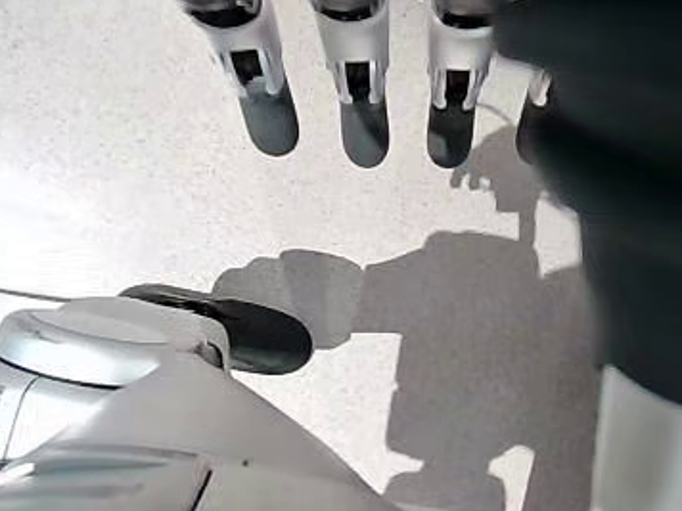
Looking through the camera, the spot at pixel (x=64, y=121) is about 63 cm away.
The distance between the lens and the spot at pixel (x=414, y=125) is 72 cm.
The spot at pixel (x=301, y=268) sits 68 cm from the camera.
The distance from the camera to the spot at pixel (x=502, y=381) comes out to 72 cm.
The 3D distance between the spot at pixel (x=330, y=305) and the spot at pixel (x=414, y=125) comes to 24 cm.
From the viewpoint of this photo, the spot at pixel (x=483, y=171) is 73 cm away.
